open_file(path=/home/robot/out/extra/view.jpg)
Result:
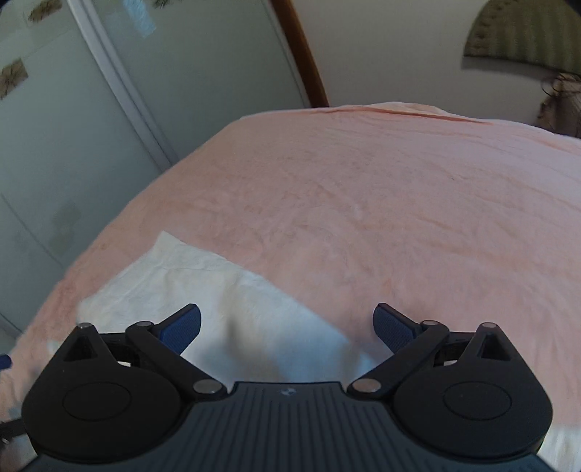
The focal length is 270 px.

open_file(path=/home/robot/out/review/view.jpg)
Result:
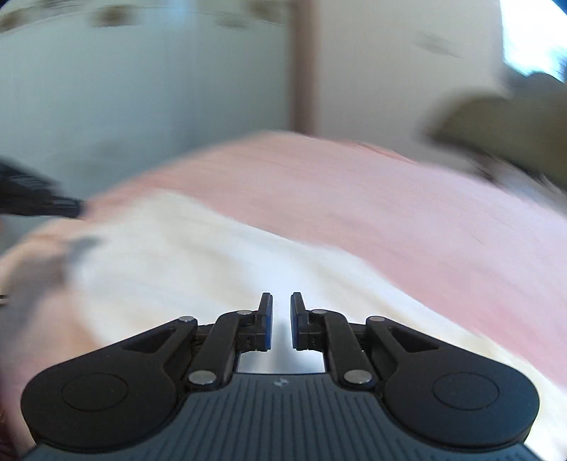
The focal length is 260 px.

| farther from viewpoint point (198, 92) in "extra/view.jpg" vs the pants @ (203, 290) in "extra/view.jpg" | Point (198, 92) in "extra/view.jpg". |
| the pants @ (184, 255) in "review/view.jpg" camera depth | 274 millimetres. |
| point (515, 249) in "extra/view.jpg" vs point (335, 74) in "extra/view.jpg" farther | Point (335, 74) in "extra/view.jpg". |
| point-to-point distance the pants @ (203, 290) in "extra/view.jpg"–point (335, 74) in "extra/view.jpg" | 1451 millimetres. |
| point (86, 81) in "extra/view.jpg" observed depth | 564 millimetres. |
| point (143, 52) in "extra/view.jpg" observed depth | 665 millimetres. |
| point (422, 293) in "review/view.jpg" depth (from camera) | 245 millimetres. |
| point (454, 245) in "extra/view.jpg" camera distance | 202 millimetres. |
